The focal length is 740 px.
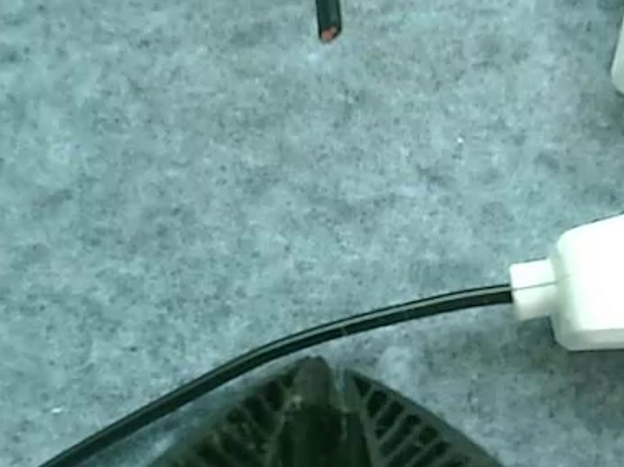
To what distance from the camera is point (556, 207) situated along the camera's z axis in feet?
0.461

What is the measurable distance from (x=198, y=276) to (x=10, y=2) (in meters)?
0.072

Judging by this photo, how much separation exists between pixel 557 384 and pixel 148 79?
0.101m

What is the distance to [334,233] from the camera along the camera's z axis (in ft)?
0.475

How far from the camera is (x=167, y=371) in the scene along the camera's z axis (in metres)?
0.144

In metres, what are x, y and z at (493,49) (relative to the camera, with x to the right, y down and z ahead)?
(0.037, -0.038, 0.148)

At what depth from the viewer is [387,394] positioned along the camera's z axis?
11.2 centimetres

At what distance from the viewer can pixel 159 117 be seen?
0.154 meters

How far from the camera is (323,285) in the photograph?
0.470ft

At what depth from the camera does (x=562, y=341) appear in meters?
0.125

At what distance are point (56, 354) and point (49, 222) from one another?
0.026 meters

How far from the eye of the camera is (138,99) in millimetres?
155

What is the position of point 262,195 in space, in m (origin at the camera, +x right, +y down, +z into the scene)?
(-0.010, -0.007, 0.148)

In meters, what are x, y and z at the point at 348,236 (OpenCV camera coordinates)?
(0.007, 0.001, 0.144)

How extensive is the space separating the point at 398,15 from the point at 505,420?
84 millimetres

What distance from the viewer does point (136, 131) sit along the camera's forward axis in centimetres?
15.4

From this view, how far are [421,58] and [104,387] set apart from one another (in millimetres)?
90

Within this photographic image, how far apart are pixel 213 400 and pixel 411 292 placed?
0.140 ft
